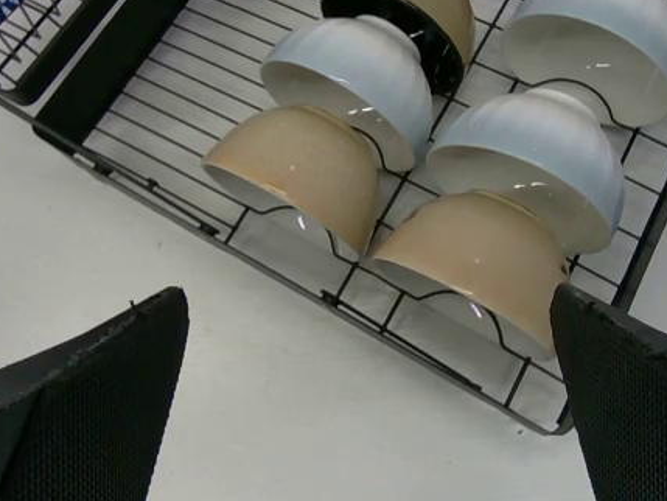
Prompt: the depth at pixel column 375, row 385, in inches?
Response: 16.1 inches from the camera.

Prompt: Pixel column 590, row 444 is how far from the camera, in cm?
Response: I'd estimate 12.2 centimeters.

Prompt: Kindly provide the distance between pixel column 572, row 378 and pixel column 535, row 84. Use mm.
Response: Somewhere around 322 millimeters.

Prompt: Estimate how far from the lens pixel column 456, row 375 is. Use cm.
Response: Roughly 38.4 centimeters from the viewpoint.

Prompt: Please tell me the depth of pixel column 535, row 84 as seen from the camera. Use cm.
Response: 40.7 centimeters, roughly.

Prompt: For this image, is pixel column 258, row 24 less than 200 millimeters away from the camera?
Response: No

